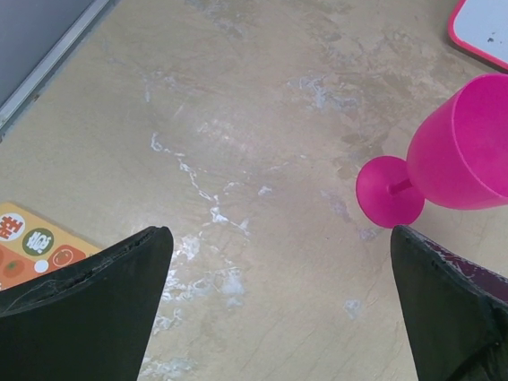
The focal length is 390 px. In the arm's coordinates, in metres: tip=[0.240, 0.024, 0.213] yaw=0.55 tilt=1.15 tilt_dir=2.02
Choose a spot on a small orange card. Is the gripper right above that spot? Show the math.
Small orange card: at (18, 248)
Going straight down, the gripper lands at: (240, 267)
Error right in the picture ≈ -0.173 m
Error up in the picture ≈ 0.010 m
Picture right, in the arm's axes = (cos(yaw), sin(yaw)) = (cos(0.55), sin(0.55)) = (0.853, 0.523)
Picture up, in the arm's axes = (-sin(yaw), cos(yaw)) = (-0.523, 0.853)
Move = error right × picture right + error up × picture up = -0.173 × (0.853, 0.523) + 0.010 × (-0.523, 0.853) = (-0.153, -0.082) m
New position = tip + move = (0.240, 0.024) + (-0.153, -0.082) = (0.087, -0.058) m
Distance to move = √((-0.153)² + (-0.082)²) = 0.174 m
Lined up (within 0.02 m)? 0.174 ≥ 0.02, so no
